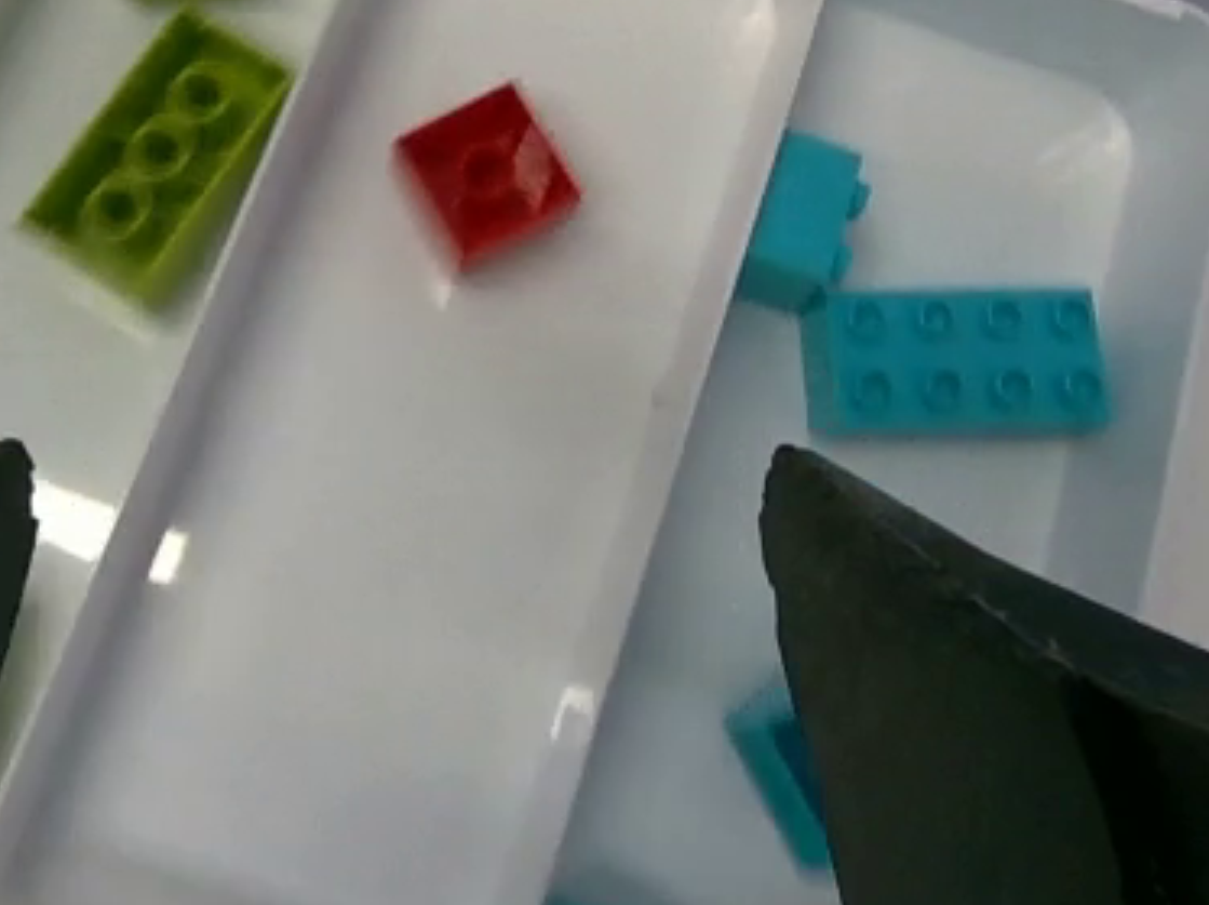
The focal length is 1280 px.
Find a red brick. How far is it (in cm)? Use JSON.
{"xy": [484, 180], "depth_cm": 28.8}
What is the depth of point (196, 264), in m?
0.294
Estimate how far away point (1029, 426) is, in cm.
28.8
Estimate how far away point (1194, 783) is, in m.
0.064
